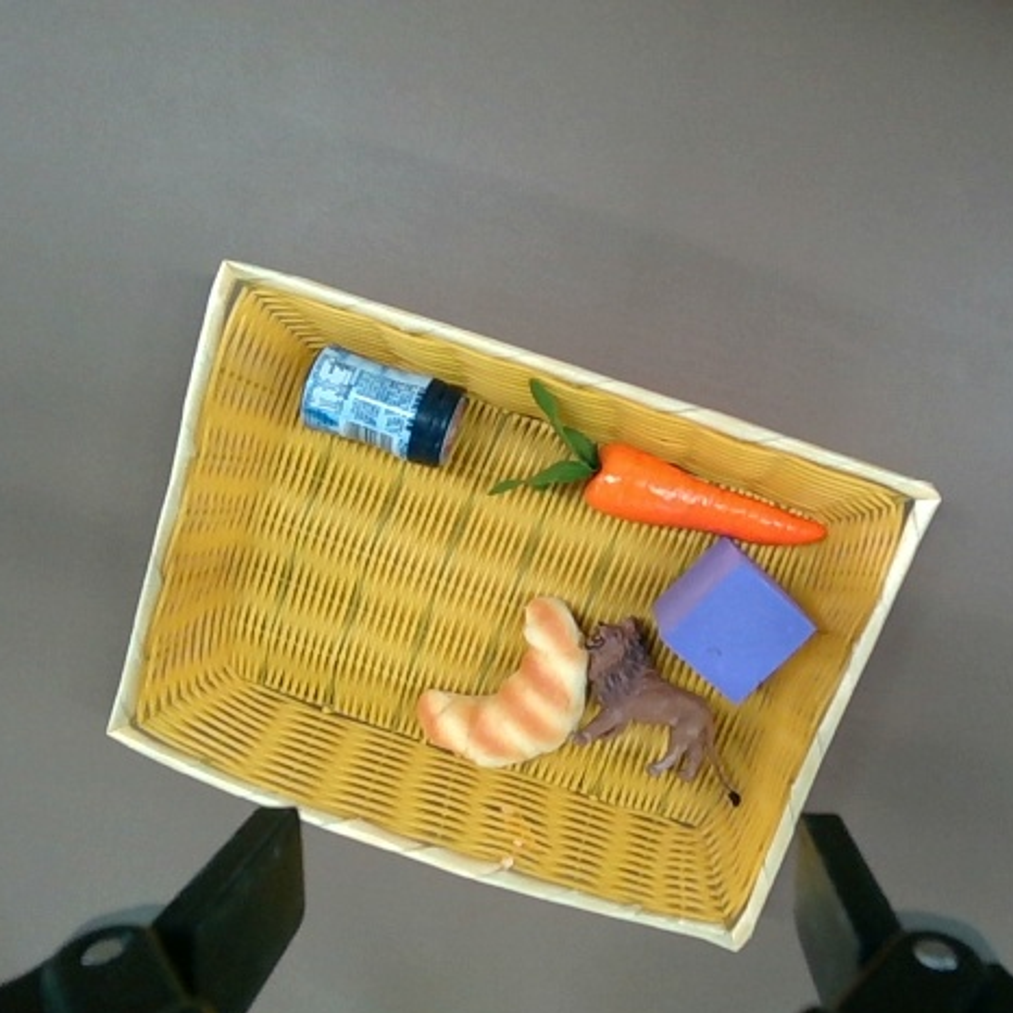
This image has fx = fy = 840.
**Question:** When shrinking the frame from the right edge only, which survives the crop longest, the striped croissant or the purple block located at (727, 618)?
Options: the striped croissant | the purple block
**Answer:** the striped croissant

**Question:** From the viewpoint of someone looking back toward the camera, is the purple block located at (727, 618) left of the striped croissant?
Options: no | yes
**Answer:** yes

